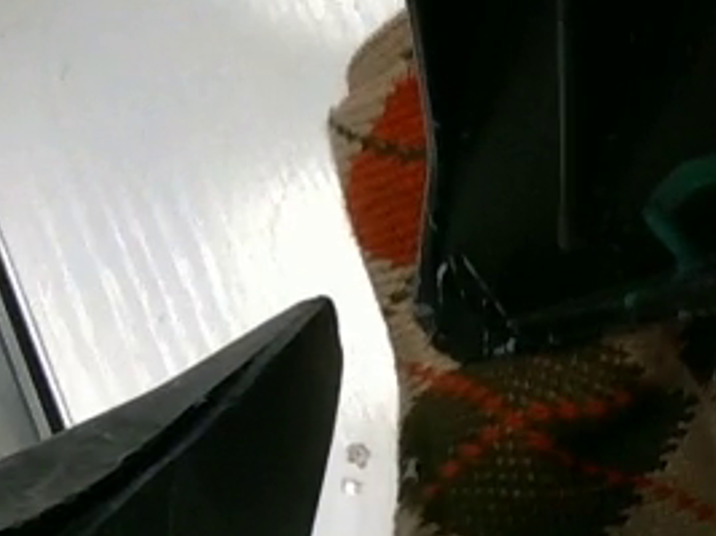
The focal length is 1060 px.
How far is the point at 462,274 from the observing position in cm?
13.8

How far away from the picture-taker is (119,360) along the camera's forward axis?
0.20 m

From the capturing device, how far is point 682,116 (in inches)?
3.77

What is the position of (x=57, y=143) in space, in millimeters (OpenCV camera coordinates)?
(-53, -23, 203)

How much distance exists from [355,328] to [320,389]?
3.6cm

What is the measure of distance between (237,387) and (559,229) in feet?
0.13

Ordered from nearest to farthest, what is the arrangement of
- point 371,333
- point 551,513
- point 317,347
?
1. point 551,513
2. point 317,347
3. point 371,333

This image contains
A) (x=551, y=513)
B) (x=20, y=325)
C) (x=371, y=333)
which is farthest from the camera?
(x=20, y=325)

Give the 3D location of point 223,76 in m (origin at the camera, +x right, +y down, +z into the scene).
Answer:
(-0.023, -0.034, 0.193)

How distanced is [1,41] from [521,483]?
0.445 ft

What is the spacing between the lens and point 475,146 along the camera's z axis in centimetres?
12.8

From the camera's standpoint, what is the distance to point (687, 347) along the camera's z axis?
0.14m

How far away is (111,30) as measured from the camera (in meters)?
0.20

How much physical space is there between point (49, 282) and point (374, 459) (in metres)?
0.07

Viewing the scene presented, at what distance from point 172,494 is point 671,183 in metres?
0.05

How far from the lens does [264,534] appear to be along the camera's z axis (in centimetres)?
12.4

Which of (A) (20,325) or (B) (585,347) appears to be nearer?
(B) (585,347)

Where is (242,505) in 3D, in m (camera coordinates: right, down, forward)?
(-0.012, 0.025, 0.118)

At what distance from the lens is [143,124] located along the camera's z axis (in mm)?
198

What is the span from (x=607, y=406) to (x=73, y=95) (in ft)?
0.40

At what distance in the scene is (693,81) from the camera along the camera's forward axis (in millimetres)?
93

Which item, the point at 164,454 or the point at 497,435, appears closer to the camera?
the point at 164,454

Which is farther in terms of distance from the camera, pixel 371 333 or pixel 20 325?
pixel 20 325
